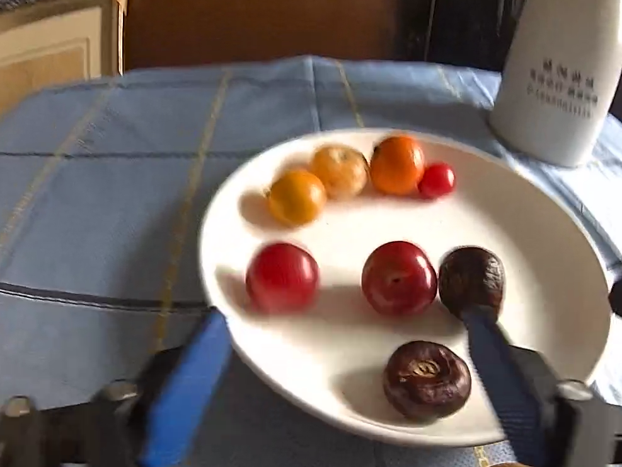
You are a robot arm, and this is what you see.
### Find the distance between the dark chestnut near (427, 381) and the camera. Use millimeters.
154 mm

### Do you know how wide the cherry tomato near (399, 276) is? Use millimeters.
38 mm

### Guess how far the blue checked cloth is from the lens. Use millimeters.
204 mm

